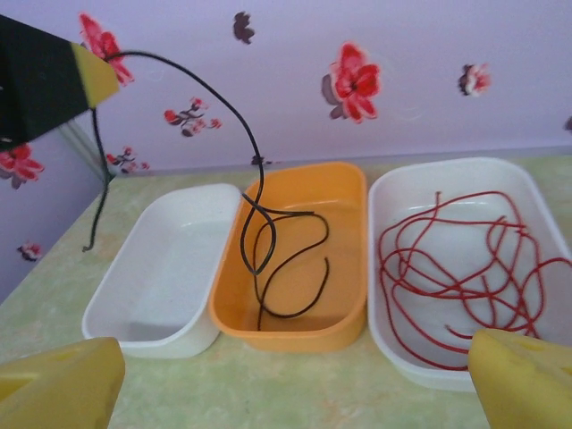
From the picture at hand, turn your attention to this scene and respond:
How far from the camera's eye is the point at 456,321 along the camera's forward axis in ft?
1.09

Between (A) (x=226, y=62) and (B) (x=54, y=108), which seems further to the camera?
(A) (x=226, y=62)

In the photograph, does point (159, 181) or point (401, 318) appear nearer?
point (401, 318)

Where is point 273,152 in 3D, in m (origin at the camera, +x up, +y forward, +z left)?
(0.114, 0.633, 0.026)

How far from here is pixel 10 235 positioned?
652mm

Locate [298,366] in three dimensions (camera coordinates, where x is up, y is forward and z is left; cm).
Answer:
(-15.4, 35.3, -1.0)

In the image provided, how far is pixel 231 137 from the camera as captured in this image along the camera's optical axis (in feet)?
2.10

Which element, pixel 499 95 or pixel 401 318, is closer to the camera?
pixel 401 318

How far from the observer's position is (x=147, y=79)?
60.0 centimetres

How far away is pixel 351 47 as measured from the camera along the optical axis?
1.518 ft

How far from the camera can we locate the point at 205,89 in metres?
0.58

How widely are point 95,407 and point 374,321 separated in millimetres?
245

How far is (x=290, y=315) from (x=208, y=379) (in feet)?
0.36

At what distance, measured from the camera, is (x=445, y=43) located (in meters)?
0.42

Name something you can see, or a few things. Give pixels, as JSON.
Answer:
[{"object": "red cable", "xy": [451, 268]}]

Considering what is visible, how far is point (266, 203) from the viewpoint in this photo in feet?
1.64

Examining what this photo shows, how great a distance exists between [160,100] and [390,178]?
441 millimetres

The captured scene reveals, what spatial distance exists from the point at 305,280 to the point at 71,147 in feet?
2.07
